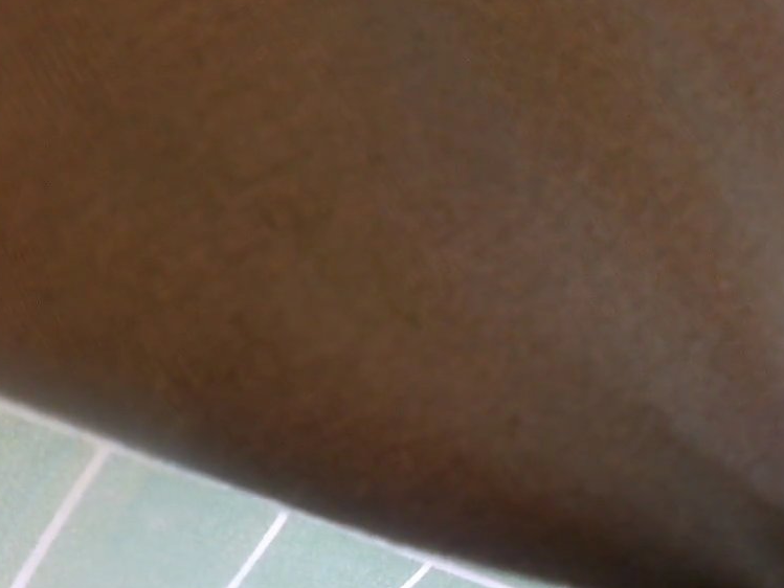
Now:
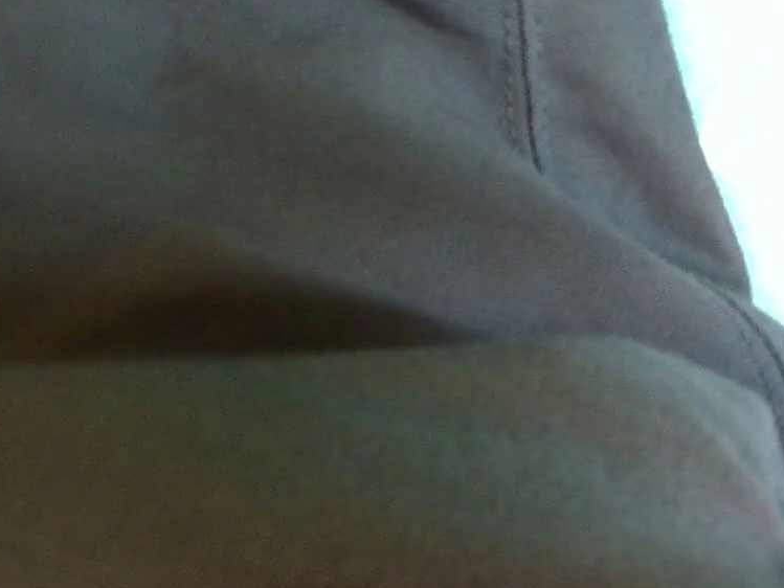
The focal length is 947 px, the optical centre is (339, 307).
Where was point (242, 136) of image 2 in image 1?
out of view
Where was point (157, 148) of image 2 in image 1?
out of view
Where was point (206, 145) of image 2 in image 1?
out of view
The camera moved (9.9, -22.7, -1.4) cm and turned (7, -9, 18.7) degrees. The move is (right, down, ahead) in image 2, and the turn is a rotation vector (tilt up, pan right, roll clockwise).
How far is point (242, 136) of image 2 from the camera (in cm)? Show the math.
Match in image 1: out of view, so can't triangulate
Estimated depth ≈ 14.2 cm
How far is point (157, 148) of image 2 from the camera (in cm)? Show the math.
Match in image 1: out of view, so can't triangulate
Estimated depth ≈ 14.1 cm
